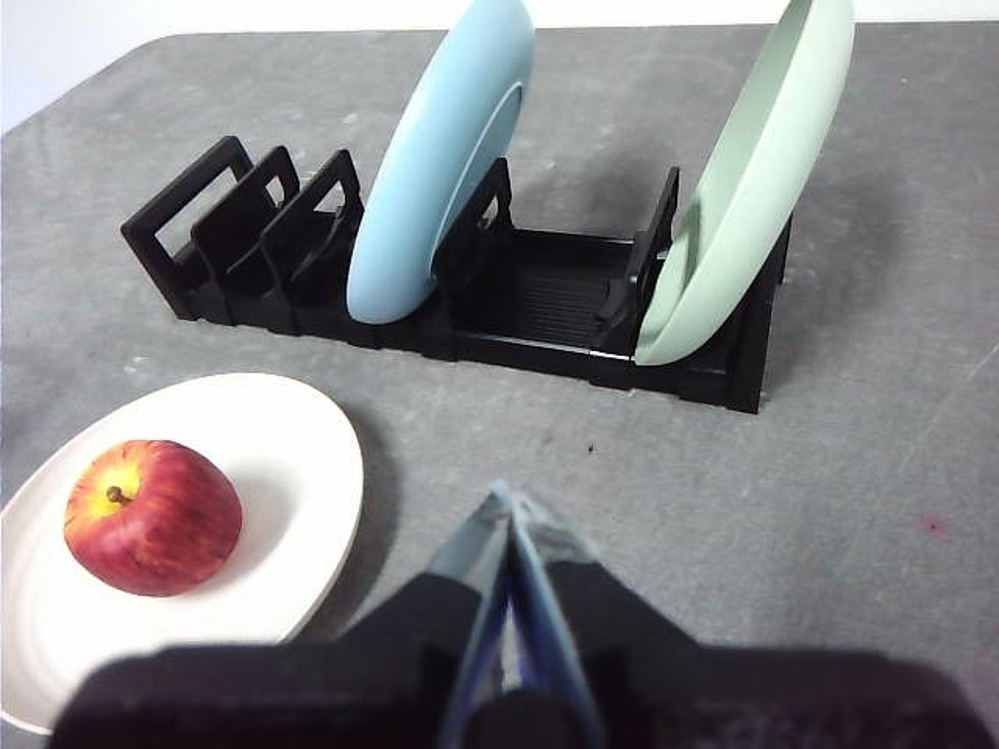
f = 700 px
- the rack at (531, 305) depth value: 44.9 centimeters
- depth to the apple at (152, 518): 30.3 centimeters
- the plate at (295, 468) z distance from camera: 38.3 centimeters
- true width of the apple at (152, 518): 7.7 centimeters
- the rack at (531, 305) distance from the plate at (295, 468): 17.4 centimeters
